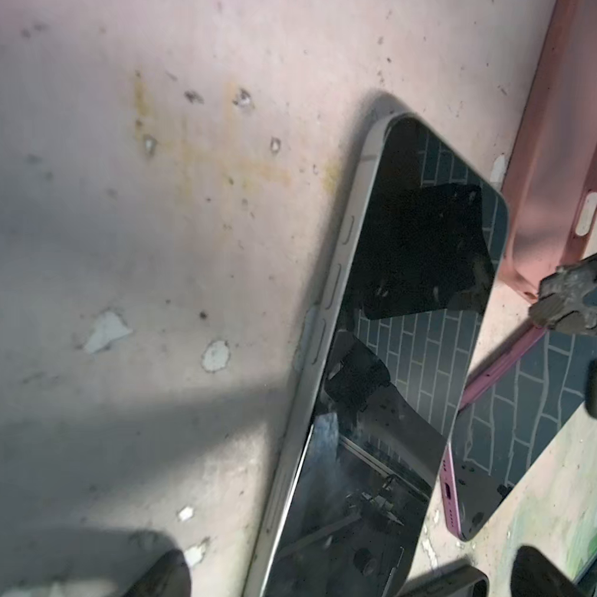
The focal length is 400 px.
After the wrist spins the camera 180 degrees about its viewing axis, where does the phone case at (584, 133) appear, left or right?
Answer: Left.
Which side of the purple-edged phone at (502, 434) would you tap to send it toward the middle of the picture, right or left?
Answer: Right.
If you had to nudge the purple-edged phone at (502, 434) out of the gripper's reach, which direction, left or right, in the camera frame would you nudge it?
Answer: Right.
